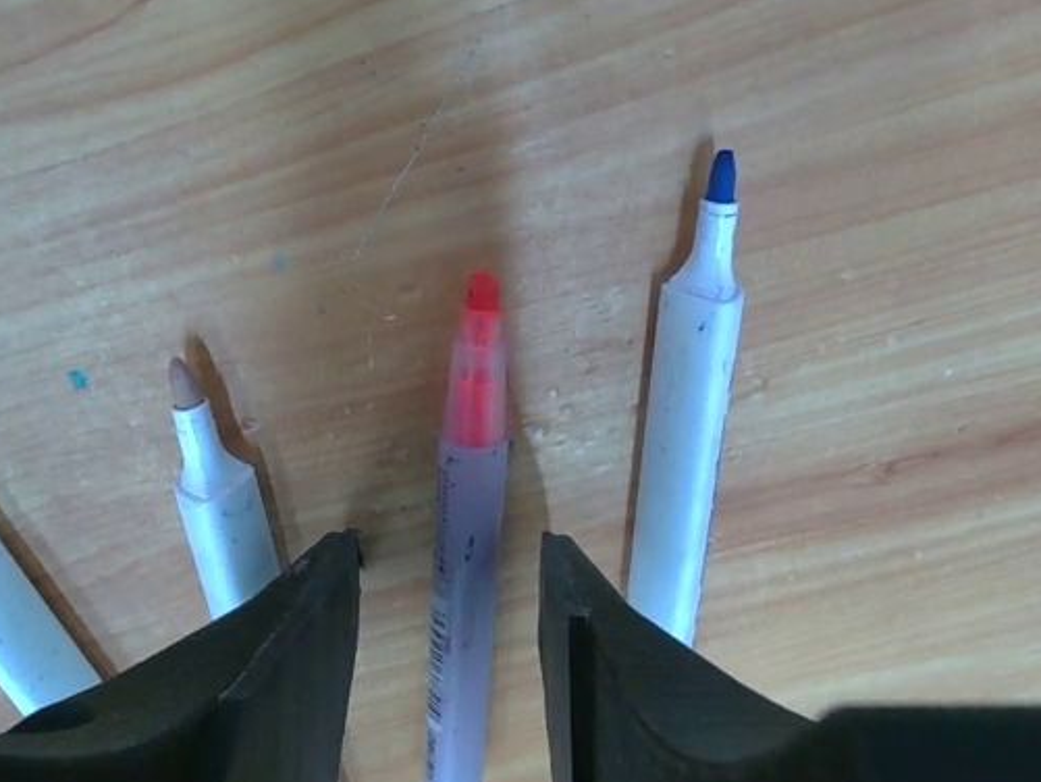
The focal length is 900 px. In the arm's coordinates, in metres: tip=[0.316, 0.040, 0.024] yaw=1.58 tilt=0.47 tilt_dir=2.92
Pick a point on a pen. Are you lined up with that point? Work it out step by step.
Pen: pixel (470, 446)
Going straight down, the gripper lands at: (448, 559)
Gap right in the picture: about 0.004 m
Gap up in the picture: about 0.020 m
Picture right, in the arm's axes = (cos(yaw), sin(yaw)) = (cos(1.58), sin(1.58)) = (-0.009, 1.000)
Picture up, in the arm's axes = (-sin(yaw), cos(yaw)) = (-1.000, -0.009)
Move = gap right * picture right + gap up * picture up = 0.004 * (-0.009, 1.000) + 0.020 * (-1.000, -0.009) = (-0.020, 0.004) m
Target = tip + move = (0.316, 0.040) + (-0.020, 0.004) = (0.296, 0.044) m
Length of the move = sqrt((-0.020)^2 + 0.004^2) = 0.02040 m
Lined up (within 0.02 m)? 0.02040 >= 0.02, so no
